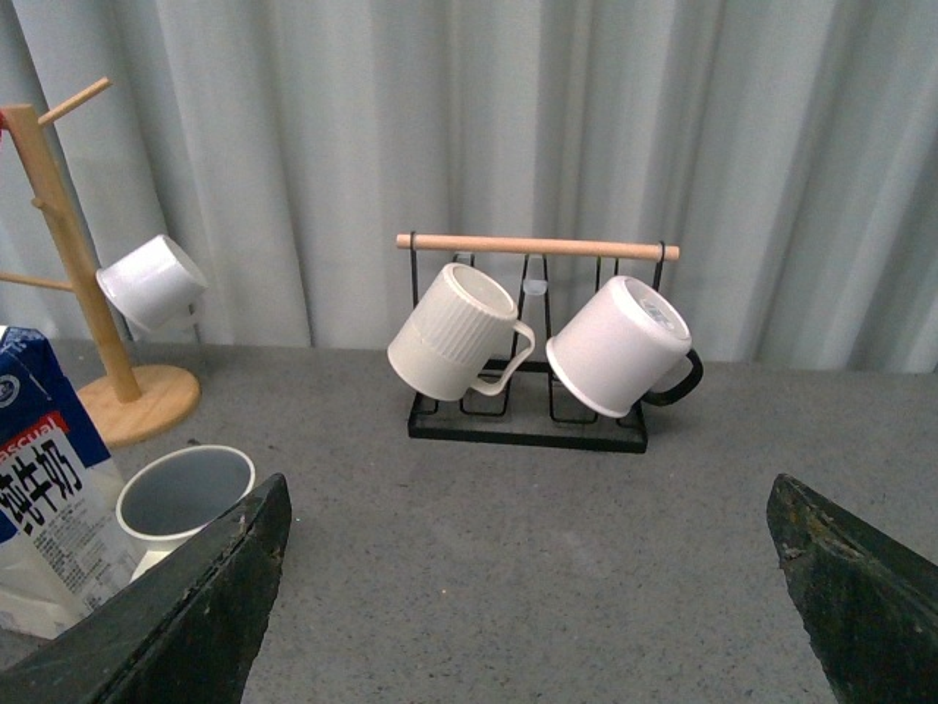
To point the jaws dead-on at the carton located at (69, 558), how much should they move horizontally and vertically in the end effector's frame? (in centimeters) Left 23.2 cm; down 18.8 cm.
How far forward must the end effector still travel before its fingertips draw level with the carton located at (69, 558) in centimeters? 14.7 cm.
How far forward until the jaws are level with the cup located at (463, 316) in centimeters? 34.7 cm.
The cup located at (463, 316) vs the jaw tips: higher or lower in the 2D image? Higher.
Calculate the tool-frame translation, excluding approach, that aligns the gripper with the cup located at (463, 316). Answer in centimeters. Left 1.4 cm; down 13.5 cm.
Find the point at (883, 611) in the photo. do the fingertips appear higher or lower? Higher.
